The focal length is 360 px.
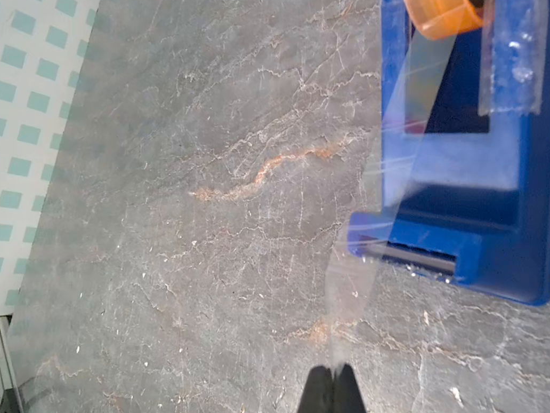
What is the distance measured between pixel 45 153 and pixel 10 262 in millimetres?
210

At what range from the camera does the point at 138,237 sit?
0.406 metres

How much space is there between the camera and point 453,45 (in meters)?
0.108

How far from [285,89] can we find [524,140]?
0.193m

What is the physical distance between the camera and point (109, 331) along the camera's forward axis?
1.375 ft

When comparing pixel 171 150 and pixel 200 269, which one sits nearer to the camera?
pixel 200 269

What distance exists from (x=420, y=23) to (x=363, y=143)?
0.094 m

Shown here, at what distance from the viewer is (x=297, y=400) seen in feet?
0.688

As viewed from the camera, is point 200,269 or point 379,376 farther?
point 200,269

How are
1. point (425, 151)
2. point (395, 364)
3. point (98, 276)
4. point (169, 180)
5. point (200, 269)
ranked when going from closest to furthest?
1. point (425, 151)
2. point (395, 364)
3. point (200, 269)
4. point (169, 180)
5. point (98, 276)

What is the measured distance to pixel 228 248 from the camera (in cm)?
28.2

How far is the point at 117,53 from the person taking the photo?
22.42 inches

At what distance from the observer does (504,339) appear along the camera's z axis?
13.3 centimetres

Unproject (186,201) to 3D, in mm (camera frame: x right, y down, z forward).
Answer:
(-77, -5, 343)

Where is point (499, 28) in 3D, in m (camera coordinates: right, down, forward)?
(0.064, -0.047, 0.091)

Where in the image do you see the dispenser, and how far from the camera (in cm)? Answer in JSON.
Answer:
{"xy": [527, 158], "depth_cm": 9.1}

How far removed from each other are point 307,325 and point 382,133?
0.422 ft

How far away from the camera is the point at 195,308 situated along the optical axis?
30.3cm
